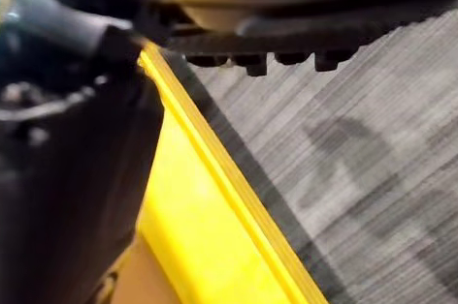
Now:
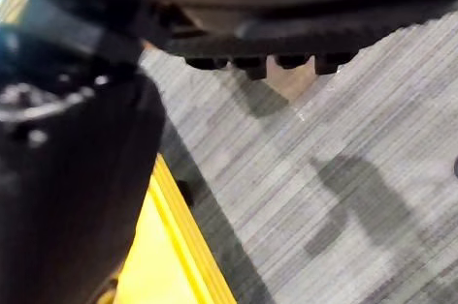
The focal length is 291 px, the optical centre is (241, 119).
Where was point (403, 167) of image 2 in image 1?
[412, 72]
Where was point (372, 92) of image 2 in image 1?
out of view
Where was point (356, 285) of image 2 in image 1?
[360, 183]
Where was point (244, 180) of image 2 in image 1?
[251, 97]
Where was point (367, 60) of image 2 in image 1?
out of view
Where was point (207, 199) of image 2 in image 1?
[215, 118]
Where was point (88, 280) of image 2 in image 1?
on the gripper
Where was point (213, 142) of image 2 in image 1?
hidden
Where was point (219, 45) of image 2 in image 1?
on the gripper
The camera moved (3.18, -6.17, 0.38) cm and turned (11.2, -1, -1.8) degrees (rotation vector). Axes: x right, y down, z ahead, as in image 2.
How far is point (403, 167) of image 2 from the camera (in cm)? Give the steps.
Same point in image 1: (412, 72)
Lens distortion: small
Without the rotation = (412, 72) rotated by (-11.2, 1, 1.8) degrees = (418, 135)
Parallax in y = 135 - 167 = -32 px
Pixels from centre = 135 - 119 = 16 px
Depth = (focal length · move down - pixels from centre · move ahead) / parallax = (291 · (-6.17) - 16 · 0.38) / (-32) = (-1795.47 - 6.08) / (-32) = -1801.55 / (-32) = 56.3 cm
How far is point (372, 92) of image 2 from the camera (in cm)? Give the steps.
Same point in image 1: out of view, so can't triangulate
Depth ≈ 60.8 cm
